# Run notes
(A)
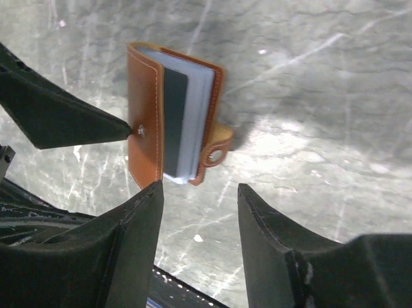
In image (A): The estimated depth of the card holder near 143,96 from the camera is 185 mm.
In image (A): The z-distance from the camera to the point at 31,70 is 187 mm.
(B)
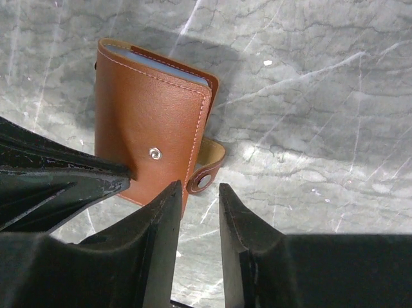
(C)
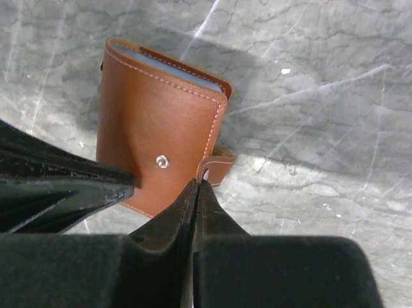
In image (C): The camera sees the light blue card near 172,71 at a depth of 149 mm.
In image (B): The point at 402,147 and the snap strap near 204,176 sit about 113 mm from each other.
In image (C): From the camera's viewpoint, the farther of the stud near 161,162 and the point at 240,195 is the point at 240,195.
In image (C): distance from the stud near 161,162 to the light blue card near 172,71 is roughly 51 mm
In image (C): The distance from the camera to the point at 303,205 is 177 mm.
